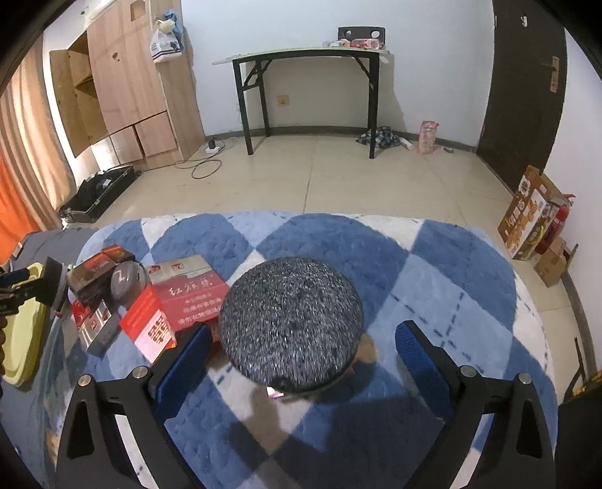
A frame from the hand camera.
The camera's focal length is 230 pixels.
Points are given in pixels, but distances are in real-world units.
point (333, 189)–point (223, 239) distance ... 108.1 centimeters.
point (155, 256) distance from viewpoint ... 24.5 centimeters.
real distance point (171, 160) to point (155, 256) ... 184.0 centimeters.
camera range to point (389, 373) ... 14.6 centimeters.
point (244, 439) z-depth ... 12.8 centimeters.
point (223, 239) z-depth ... 24.7 centimeters.
